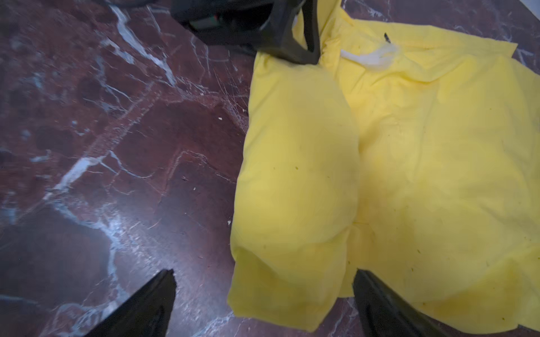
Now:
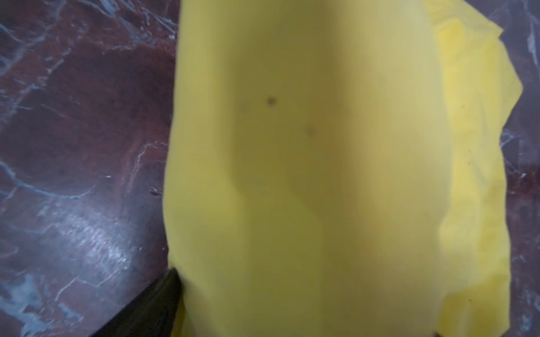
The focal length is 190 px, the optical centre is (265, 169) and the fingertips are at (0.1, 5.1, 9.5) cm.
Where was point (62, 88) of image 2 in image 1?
[146, 122]
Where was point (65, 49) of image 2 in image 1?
[150, 104]
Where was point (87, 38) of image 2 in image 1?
[160, 98]
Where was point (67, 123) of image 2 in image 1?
[146, 139]
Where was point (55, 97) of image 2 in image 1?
[143, 127]
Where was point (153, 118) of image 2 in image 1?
[188, 137]
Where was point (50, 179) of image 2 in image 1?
[135, 167]
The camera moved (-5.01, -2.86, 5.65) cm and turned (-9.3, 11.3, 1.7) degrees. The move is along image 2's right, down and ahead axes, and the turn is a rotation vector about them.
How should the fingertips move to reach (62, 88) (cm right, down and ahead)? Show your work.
Same point in image 1: (146, 122)
Lens distortion: small, but non-square pixels can throw off triangulation
Estimated depth: about 9.3 cm
Right of the camera: about -10.0 cm
Down from the camera: about -3.7 cm
From the fingertips = (right, down, depth) - fingertips = (-10.0, -3.7, 9.3) - (0.1, 5.1, 9.5) = (-10.1, -8.8, -0.2) cm
Between the fingers? no
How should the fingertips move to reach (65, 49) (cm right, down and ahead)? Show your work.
Same point in image 1: (150, 104)
Lens distortion: small, but non-square pixels can throw off triangulation
Estimated depth: about 9.3 cm
Right of the camera: about -9.9 cm
Down from the camera: about -5.5 cm
From the fingertips = (right, down, depth) - fingertips = (-9.9, -5.5, 9.3) - (0.1, 5.1, 9.5) = (-10.0, -10.6, -0.2) cm
Between the fingers? no
